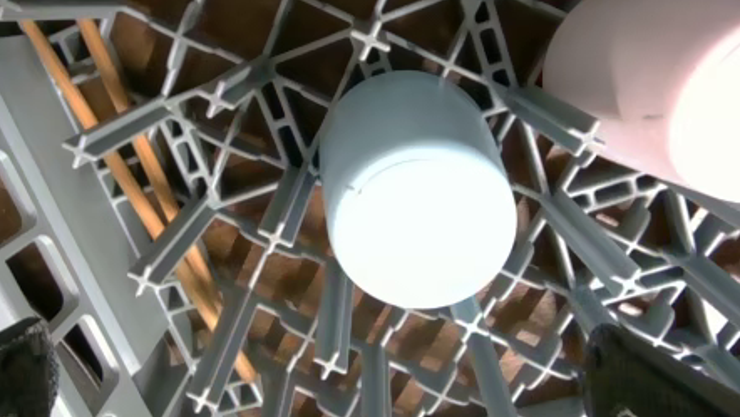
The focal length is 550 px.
### fingers -> the pink cup at (709, 77): lateral, vertical, depth?
right: 11 cm, then up: 3 cm, then forward: 7 cm

### Forward gap along the approach axis between gripper tips and the chopsticks?
17 cm

### For alignment with the light blue cup at (424, 193), what lateral step should the arm take?
right: 3 cm

